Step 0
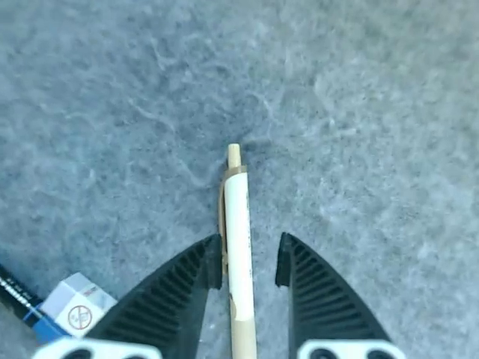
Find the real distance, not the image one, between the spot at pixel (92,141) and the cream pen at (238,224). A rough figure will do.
0.08 m.

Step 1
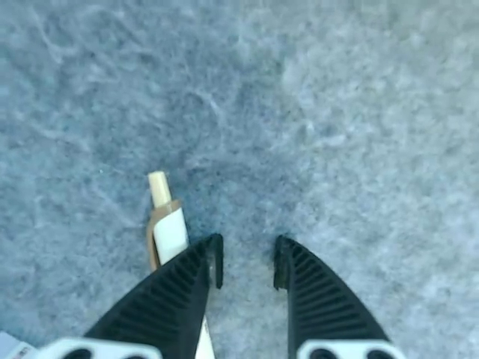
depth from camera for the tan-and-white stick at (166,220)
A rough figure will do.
0.12 m.

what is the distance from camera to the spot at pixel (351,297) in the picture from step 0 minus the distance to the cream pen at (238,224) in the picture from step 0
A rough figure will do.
-0.06 m.

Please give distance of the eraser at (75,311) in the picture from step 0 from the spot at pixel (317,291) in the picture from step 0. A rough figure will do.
0.11 m.

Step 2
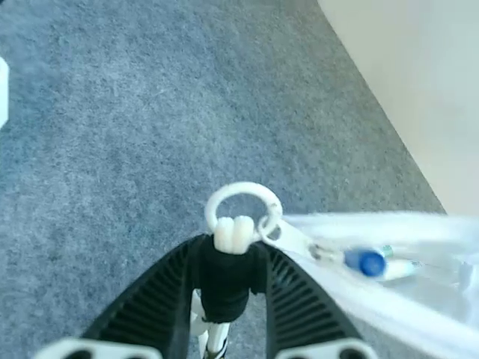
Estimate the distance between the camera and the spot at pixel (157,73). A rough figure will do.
0.31 m.

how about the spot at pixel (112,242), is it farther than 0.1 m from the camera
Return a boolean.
True

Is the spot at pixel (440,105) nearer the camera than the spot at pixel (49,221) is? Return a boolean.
False

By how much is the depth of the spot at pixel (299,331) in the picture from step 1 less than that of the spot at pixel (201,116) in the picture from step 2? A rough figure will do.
0.23 m.

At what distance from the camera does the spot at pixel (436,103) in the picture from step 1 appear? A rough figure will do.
0.11 m.

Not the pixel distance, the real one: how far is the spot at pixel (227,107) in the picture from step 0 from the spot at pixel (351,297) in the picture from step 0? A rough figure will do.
0.10 m.

